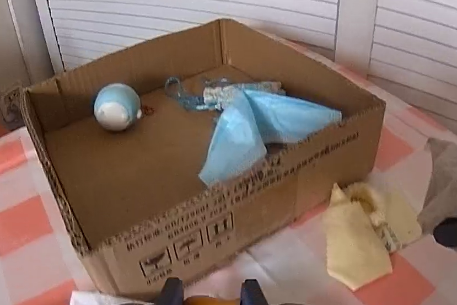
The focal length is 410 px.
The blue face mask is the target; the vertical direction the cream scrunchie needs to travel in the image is up.
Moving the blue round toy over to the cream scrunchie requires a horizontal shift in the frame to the right.
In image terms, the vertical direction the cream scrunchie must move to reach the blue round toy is up.
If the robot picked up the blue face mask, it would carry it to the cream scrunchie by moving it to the right in the frame.
